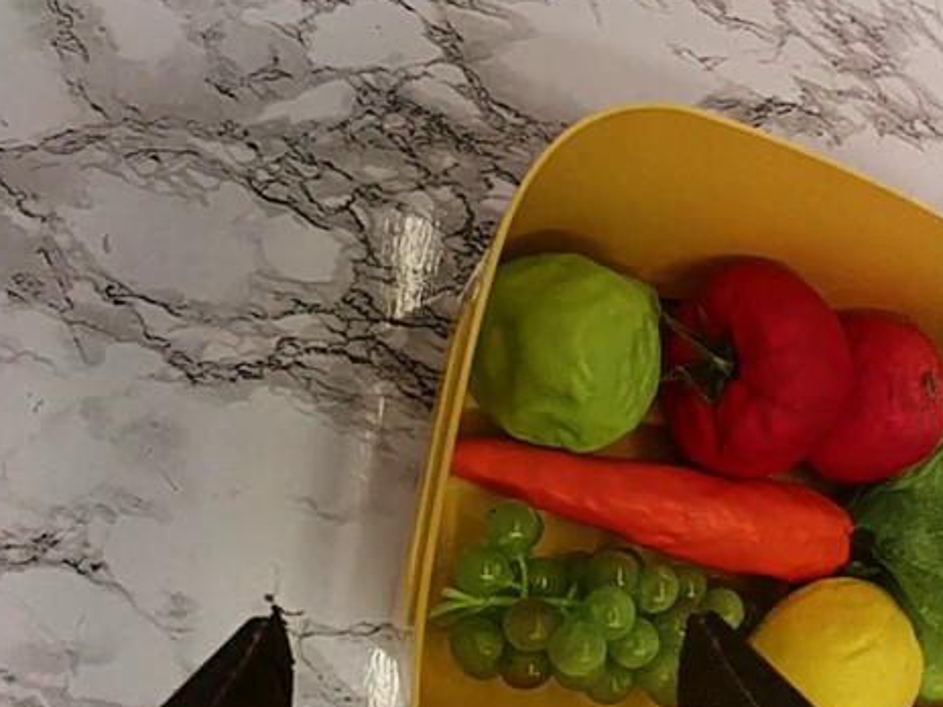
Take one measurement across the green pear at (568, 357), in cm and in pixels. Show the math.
Physical size: about 6.1 cm
Opposite edges: (548, 445), (592, 261)
Size in the image = sqrt((592 - 548)^2 + (445 - 261)^2) = 189 px
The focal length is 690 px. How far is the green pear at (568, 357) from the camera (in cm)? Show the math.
Distance = focal length * physical size / size in the image = 690 * 6.1 / 189 = 22.3 cm
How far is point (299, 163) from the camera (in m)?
0.265
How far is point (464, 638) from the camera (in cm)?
21.2
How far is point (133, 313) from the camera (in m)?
0.235
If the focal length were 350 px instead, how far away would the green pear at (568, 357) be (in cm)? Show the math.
Distance = focal length * physical size / size in the image = 350 * 6.1 / 189 = 11.3 cm
